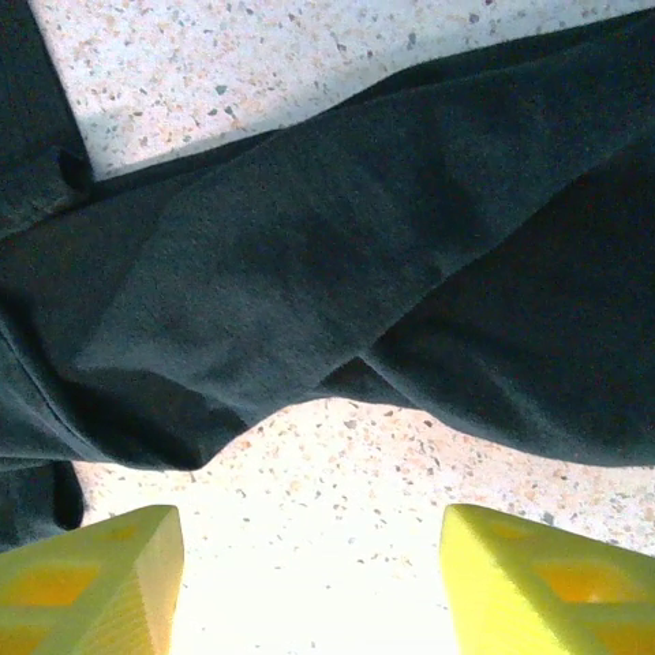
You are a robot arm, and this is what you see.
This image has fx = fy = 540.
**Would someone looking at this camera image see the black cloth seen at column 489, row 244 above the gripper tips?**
yes

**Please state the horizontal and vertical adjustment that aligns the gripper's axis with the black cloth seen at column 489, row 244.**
right 5.4 centimetres; up 2.6 centimetres

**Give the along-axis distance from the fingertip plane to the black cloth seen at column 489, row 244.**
8.5 centimetres

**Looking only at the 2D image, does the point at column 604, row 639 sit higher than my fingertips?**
no

